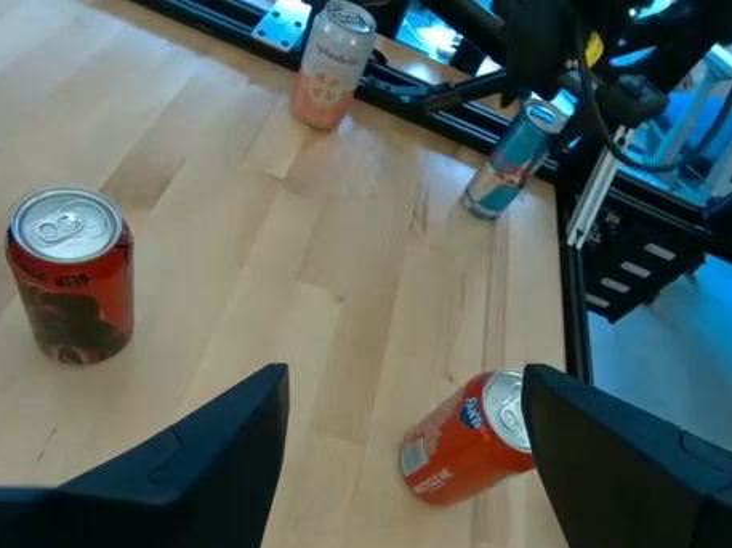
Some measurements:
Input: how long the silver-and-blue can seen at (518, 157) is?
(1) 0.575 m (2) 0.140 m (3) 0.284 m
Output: 2
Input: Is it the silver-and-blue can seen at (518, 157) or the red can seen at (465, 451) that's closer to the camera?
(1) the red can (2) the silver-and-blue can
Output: 1
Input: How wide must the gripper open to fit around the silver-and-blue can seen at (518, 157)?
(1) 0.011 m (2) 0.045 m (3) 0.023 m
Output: 2
